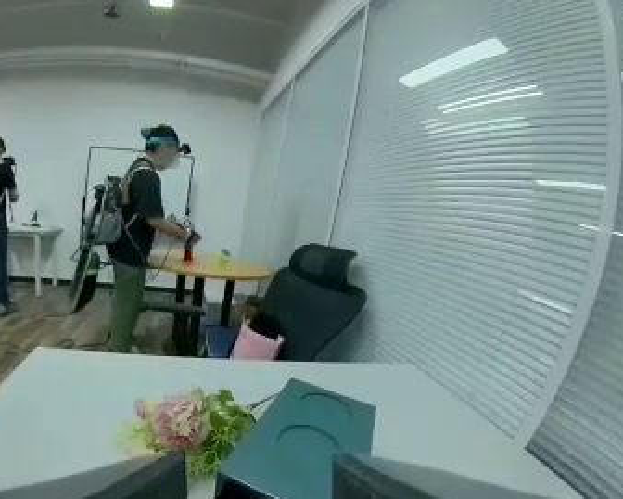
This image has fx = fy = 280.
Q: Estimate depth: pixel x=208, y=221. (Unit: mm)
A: approximately 3499 mm
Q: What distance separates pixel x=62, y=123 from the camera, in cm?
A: approximately 270.0 cm
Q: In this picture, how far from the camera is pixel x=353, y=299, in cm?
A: approximately 108.6 cm
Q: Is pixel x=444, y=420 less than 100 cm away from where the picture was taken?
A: yep
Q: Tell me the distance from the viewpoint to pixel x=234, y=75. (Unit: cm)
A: approximately 312.0 cm
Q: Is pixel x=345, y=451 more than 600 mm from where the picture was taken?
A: nope
